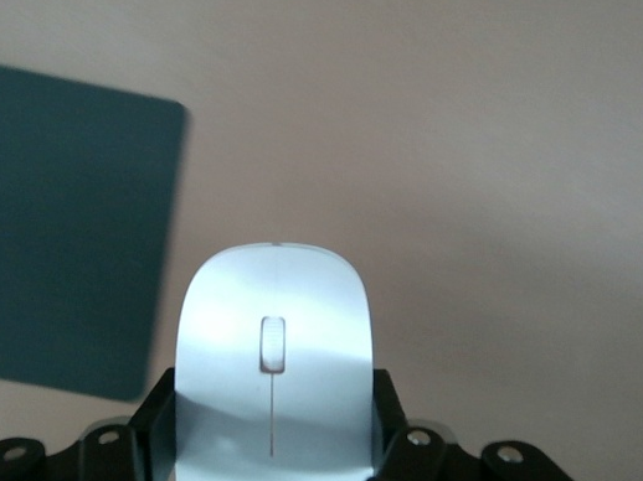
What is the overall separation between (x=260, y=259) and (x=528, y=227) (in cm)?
24.3

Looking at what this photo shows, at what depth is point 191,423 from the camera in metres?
0.134

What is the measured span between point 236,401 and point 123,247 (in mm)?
206

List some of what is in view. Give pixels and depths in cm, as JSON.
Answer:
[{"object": "mouse", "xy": [273, 376], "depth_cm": 13.3}]

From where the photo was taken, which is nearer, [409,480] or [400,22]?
[409,480]

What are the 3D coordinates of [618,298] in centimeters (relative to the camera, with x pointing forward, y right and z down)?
(33.8, 20.6, 4.0)

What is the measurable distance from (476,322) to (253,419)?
0.238 meters

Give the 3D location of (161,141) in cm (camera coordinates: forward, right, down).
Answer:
(29.6, -10.0, -6.2)

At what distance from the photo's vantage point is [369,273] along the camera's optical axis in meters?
0.323

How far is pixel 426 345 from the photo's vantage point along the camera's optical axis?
0.337 meters

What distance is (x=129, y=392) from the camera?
33.0 cm

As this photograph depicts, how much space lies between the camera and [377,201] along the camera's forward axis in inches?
12.35

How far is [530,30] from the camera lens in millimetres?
297

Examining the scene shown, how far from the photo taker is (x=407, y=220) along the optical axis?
0.318 metres

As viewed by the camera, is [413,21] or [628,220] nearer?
[413,21]

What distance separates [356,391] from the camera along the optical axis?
136 mm

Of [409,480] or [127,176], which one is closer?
[409,480]

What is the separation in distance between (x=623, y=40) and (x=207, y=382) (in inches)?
12.72
